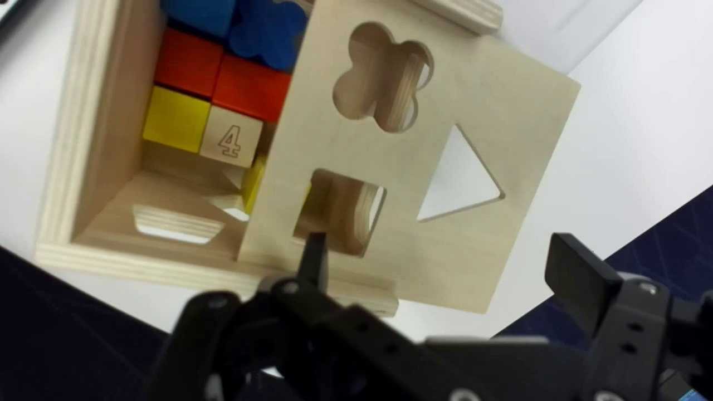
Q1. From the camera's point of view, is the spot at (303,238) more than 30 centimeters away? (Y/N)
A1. N

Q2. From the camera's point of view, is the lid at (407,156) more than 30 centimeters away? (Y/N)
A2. N

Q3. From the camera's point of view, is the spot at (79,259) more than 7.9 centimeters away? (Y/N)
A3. Y

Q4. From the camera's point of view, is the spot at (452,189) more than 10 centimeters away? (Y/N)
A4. Y

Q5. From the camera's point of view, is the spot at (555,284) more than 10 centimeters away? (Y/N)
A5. Y

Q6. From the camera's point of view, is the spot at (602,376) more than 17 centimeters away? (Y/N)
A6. N

